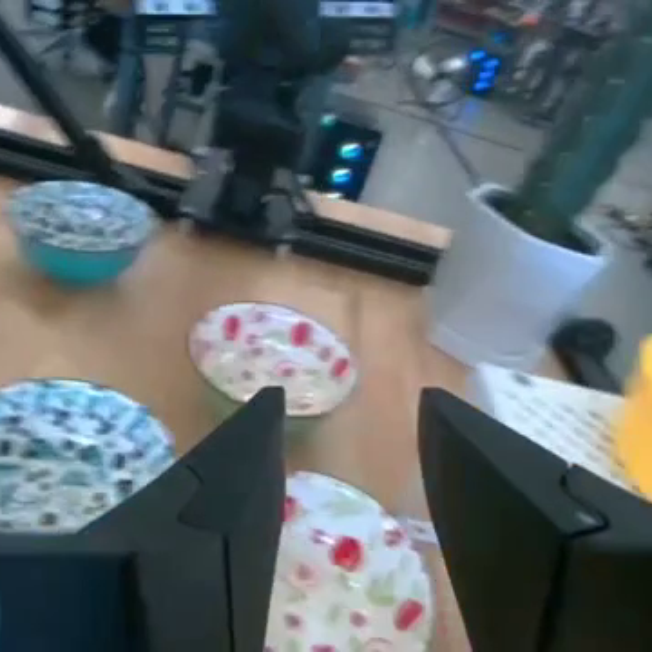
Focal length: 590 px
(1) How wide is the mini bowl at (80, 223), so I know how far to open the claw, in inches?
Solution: 4.5
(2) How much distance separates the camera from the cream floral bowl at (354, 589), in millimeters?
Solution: 343
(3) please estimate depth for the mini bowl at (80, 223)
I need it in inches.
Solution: 22.2
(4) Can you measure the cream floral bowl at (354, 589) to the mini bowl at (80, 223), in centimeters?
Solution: 41.3
